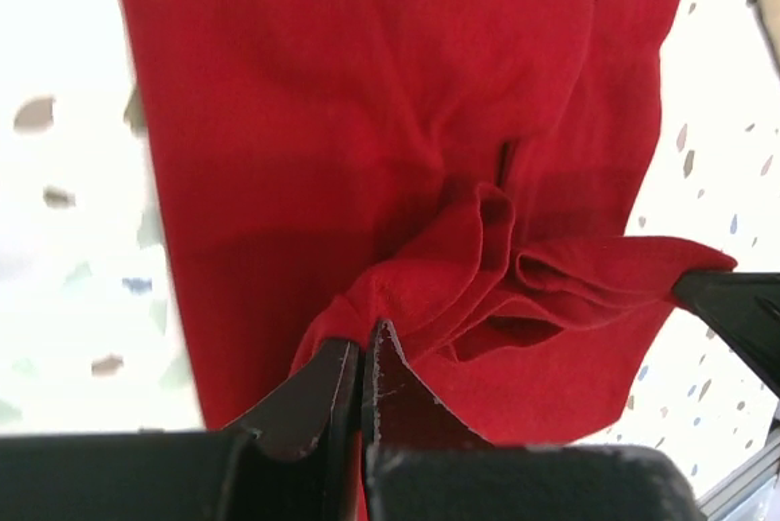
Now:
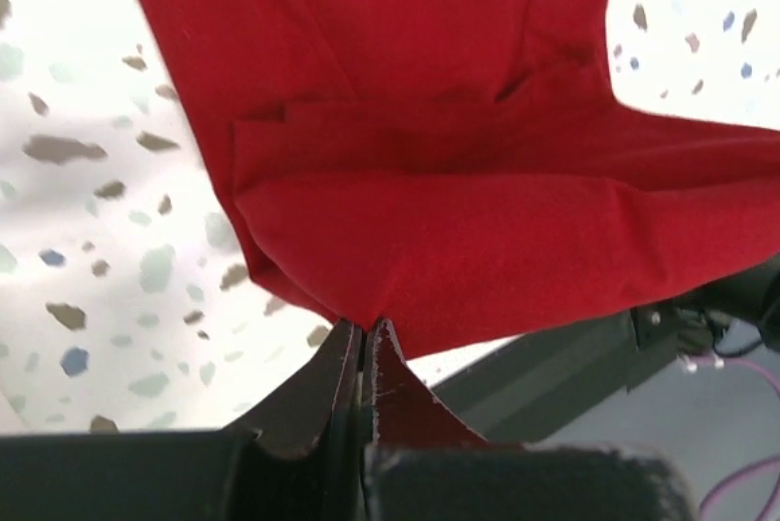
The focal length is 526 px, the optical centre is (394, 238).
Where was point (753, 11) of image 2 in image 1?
[710, 378]
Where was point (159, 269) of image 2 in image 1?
out of view
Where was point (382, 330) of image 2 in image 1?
on the gripper
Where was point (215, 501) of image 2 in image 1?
on the gripper
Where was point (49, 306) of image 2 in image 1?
out of view
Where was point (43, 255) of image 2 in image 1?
out of view
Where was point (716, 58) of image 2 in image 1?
[678, 417]
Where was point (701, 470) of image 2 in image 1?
out of view
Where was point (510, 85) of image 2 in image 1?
hidden
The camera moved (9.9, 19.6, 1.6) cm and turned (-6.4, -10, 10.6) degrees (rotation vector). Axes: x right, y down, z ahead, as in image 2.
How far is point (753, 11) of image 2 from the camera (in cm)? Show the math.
Match in image 1: (710, 378)
Lens distortion: small
Without the rotation = (710, 378) rotated by (6.4, 10, -10.6) degrees = (862, 256)
Shift in y = 256 − 11 = 245 px
Pixels from centre = 256 − 238 = 18 px
Depth = (focal length × move down − pixels from centre × move ahead) ÷ shift = (526 × 19.6 − 18 × 1.6) ÷ 245 = (10309.6 − 28.8) ÷ 245 = 10280.8 ÷ 245 = 42.0 cm
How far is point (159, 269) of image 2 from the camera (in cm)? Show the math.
Match in image 1: out of view, so can't triangulate
Estimated depth ≈ 27.0 cm
